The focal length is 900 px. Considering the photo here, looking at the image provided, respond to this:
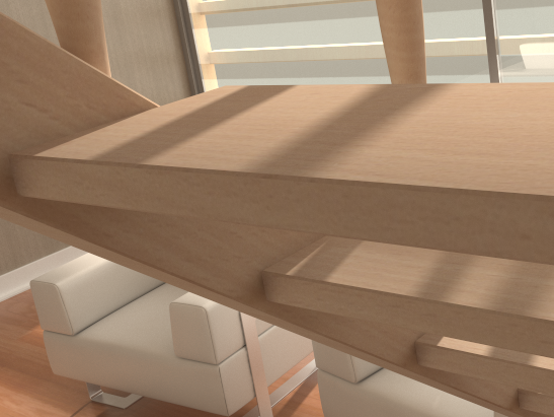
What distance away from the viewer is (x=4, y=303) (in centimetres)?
487

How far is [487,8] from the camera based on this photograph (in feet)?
13.7

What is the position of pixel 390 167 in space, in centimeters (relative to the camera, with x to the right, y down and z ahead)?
(5, -2, 43)

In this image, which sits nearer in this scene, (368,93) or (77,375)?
(368,93)

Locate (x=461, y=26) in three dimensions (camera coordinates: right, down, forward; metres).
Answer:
(0.90, -0.89, 4.34)

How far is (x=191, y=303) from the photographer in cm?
286

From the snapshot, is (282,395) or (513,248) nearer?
(513,248)

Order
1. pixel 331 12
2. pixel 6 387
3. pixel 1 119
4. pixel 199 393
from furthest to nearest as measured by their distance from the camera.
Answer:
1. pixel 331 12
2. pixel 6 387
3. pixel 199 393
4. pixel 1 119

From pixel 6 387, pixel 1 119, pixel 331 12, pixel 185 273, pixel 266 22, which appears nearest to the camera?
pixel 1 119

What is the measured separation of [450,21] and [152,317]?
2149 mm

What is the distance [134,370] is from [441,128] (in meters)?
2.78

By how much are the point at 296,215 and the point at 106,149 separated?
0.60ft

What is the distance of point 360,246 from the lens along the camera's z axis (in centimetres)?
83

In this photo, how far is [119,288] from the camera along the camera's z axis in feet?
11.3

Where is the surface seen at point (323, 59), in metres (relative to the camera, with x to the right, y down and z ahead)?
(0.26, -0.83, 5.01)

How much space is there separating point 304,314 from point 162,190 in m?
0.37

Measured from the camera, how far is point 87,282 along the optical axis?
3.35 m

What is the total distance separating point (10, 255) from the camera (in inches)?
196

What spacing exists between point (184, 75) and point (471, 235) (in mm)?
5497

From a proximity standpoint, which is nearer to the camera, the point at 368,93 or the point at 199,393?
the point at 368,93

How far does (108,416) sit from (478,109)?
125 inches

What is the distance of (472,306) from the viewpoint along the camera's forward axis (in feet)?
2.18

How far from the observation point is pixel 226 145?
0.53 metres
